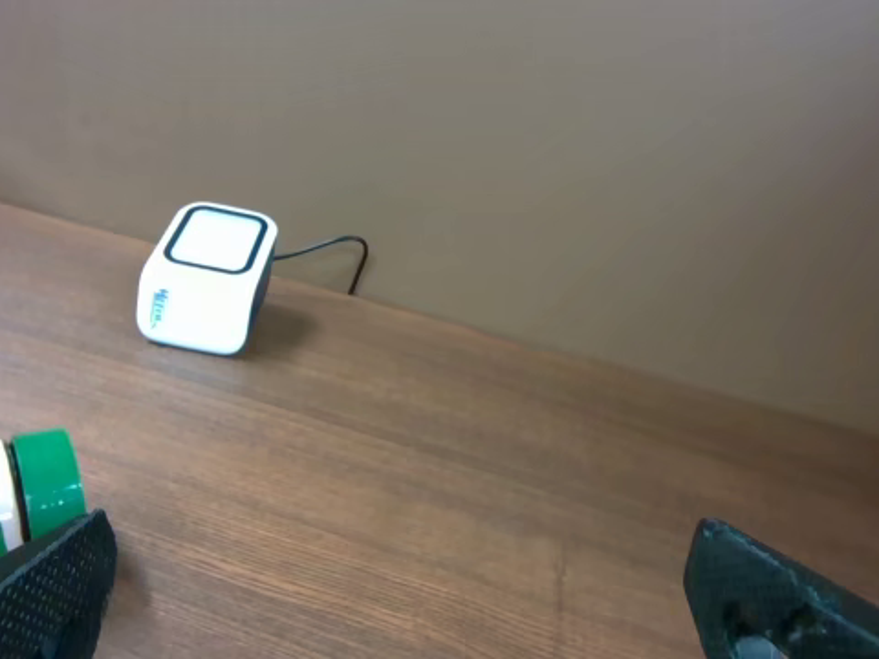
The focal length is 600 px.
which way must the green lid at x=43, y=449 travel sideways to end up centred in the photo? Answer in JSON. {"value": "right"}
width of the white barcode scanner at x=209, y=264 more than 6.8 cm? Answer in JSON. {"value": true}
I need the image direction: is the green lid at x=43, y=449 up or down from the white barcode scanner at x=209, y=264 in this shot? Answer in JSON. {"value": "down"}
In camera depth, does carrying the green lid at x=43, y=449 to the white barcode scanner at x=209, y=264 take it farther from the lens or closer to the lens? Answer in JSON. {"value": "farther"}
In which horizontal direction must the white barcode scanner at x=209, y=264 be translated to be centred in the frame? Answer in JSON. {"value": "right"}
